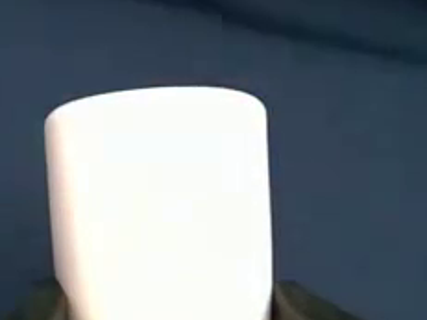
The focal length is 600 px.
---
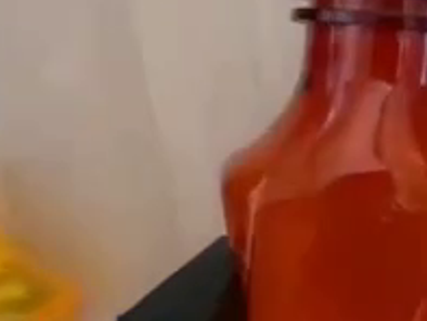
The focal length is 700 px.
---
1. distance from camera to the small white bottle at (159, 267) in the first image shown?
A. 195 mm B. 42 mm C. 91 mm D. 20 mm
C. 91 mm
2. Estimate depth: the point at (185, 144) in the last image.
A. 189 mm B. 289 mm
A. 189 mm
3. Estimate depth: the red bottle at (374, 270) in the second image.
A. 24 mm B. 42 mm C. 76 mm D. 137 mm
C. 76 mm
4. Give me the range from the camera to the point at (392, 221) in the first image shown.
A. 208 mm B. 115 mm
A. 208 mm
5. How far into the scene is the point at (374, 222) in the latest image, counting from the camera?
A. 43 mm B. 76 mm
B. 76 mm
